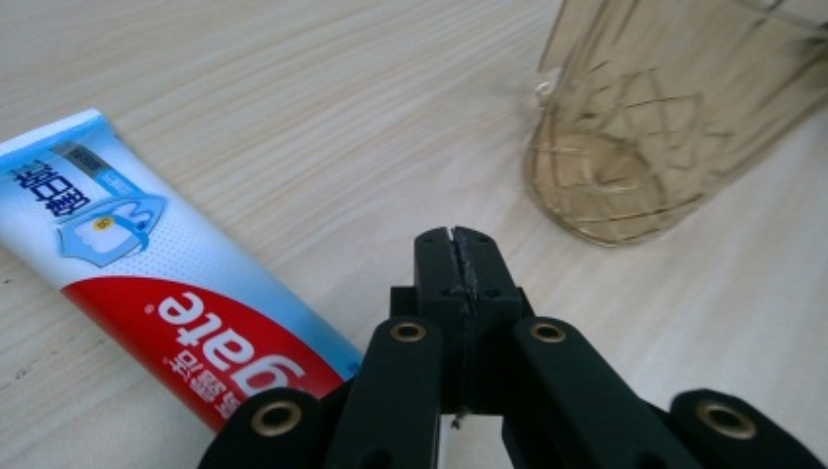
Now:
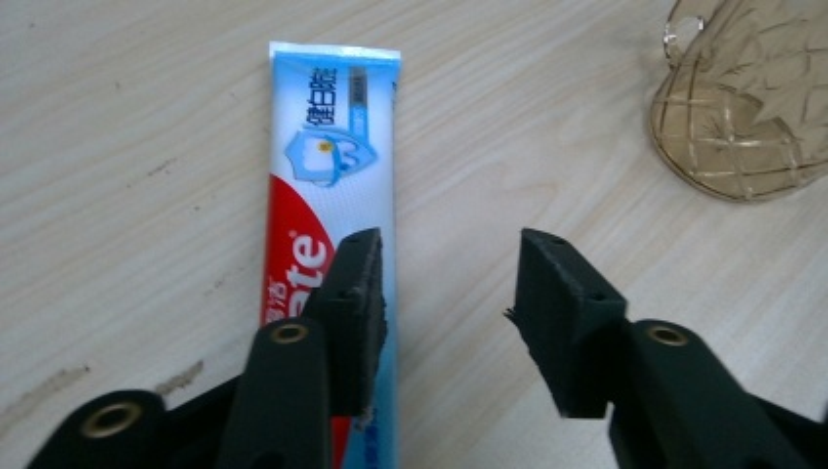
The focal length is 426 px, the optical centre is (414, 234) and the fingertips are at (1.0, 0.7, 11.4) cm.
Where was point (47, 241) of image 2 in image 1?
out of view
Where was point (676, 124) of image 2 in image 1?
[546, 171]
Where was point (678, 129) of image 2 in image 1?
[548, 177]
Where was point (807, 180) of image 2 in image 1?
[668, 223]
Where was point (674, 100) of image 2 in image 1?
[544, 148]
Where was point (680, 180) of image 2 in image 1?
[557, 226]
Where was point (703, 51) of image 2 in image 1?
[559, 102]
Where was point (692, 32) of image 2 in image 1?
[556, 82]
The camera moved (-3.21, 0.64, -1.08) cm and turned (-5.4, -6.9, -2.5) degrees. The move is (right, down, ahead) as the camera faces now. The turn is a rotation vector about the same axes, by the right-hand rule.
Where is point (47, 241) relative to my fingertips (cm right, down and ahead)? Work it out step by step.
Match in image 1: out of view, so can't triangulate
Depth by eye ≈ 15.7 cm
Right of the camera ≈ -13.7 cm
Down from the camera ≈ 0.2 cm
Offset = (right, down, depth) − fingertips = (-13.7, 0.2, 15.7) − (1.0, 0.7, 11.4) = (-14.7, -0.5, 4.3) cm
Between the fingers? no
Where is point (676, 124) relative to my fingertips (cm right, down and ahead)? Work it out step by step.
Match in image 1: (546, 171)
Lens distortion: small
Without the rotation = (546, 171) rotated by (5.4, 6.9, 2.5) degrees = (612, 133)
Shift in x = 612 − 676 = -64 px
Pixels from centre = 612 − 414 = 198 px
Depth = (focal length × move right − pixels from centre × move ahead) / shift = (426 × (-3.21) − 198 × (-1.08)) / (-64) = (-1367.46 − (-213.84)) / (-64) = -1153.62 / (-64) = 18.0 cm
Right of the camera ≈ 11.2 cm
Down from the camera ≈ -4.8 cm
Offset = (right, down, depth) − fingertips = (11.2, -4.8, 18.0) − (1.0, 0.7, 11.4) = (10.2, -5.5, 6.6) cm
Between the fingers? no
